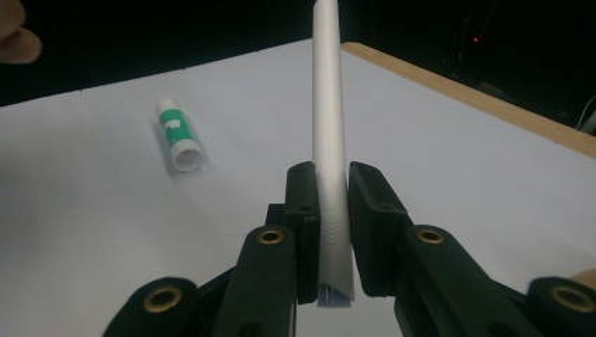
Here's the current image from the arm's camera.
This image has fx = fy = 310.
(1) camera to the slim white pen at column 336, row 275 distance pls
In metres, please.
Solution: 0.083
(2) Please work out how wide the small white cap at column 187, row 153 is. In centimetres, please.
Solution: 2.3
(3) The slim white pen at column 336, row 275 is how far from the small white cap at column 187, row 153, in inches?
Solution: 8.3
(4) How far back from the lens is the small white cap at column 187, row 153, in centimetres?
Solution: 26.0
